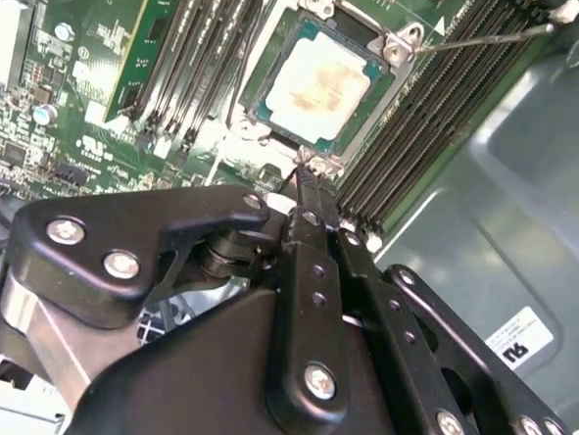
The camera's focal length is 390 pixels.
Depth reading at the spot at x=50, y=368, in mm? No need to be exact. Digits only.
65
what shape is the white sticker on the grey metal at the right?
Rectangular
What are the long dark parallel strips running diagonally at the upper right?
They look like memory slots on the motherboard.
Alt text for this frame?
A black robotic gripper reaches over a green circuit board inside a metal chassis.
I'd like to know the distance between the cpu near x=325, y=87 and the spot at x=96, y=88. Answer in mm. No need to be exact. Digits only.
118
